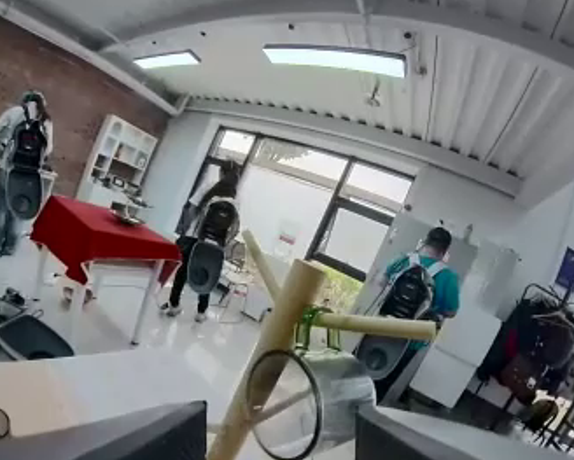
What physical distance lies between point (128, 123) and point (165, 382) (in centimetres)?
496.9

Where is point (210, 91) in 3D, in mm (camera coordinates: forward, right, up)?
(4279, -1257, 2360)

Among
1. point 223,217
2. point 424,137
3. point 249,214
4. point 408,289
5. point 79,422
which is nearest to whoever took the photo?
point 79,422

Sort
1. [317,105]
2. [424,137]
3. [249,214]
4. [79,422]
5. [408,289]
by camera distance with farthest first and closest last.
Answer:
1. [249,214]
2. [317,105]
3. [424,137]
4. [408,289]
5. [79,422]

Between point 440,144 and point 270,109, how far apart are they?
2.46m

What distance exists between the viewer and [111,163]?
418.5 centimetres

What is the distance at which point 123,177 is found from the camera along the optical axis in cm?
448.0

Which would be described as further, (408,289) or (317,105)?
(317,105)

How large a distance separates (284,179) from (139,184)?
2.87m

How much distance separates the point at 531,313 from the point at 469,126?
6.372 feet

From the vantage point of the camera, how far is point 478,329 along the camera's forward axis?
6.718 feet

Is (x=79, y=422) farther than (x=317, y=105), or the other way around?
(x=317, y=105)

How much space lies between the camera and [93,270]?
3.955ft

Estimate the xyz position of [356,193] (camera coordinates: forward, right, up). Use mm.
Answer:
(3670, 956, 526)

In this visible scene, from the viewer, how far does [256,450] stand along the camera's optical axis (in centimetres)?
34.4

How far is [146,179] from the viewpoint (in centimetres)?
489.0

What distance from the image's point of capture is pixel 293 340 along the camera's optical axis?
12.9 cm

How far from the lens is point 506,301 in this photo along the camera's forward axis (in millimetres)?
2348

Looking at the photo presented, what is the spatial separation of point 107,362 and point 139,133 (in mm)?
5026

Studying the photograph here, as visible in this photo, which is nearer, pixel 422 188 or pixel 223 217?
pixel 223 217

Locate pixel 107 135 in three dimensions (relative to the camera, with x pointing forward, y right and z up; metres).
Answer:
(3.887, -2.909, 1.655)

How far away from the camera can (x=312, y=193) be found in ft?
12.81

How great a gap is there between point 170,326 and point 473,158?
3.75 meters
